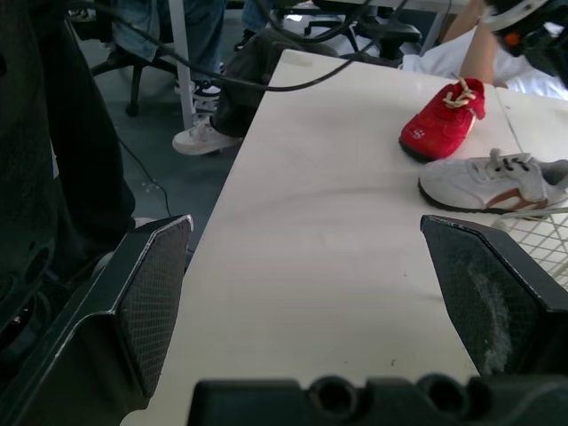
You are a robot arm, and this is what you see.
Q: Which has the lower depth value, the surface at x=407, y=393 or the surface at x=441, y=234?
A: The surface at x=407, y=393.
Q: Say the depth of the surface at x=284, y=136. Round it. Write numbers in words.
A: Forty-five centimetres.
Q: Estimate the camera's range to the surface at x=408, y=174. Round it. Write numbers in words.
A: Forty-three centimetres.
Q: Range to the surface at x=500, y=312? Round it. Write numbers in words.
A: Seven centimetres.
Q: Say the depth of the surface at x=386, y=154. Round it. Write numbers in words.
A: Forty-five centimetres.
